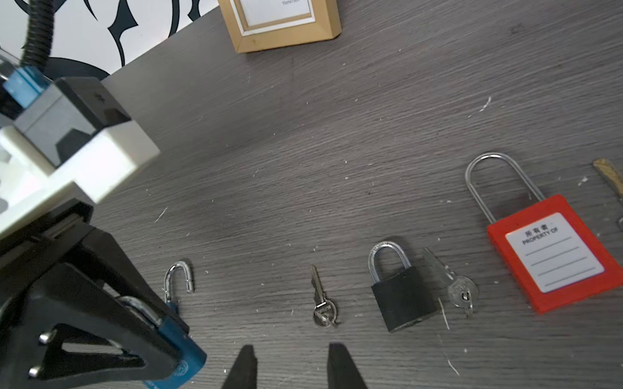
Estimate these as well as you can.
### Okay, the point at <589, 313> versus the point at <277, 191>: which one's closer to the camera?
point at <589, 313>

### Quick one: the point at <65, 370> or the point at <431, 102>, which is farther out from the camera?
point at <431, 102>

### Between the point at <545, 197> and the point at <147, 344>, which is at greater depth?
point at <545, 197>

### Calculate the distance from the point at <545, 197> to the point at <147, 344>. In millimetres, please. Digits only.
235

### Could you estimate how far the point at <196, 9> is from the camera (millimetres)? Digits only.
541

### What is the distance between the point at <431, 102> and the point at <589, 313>, measured point to point (millimetres)? Digits only.
153

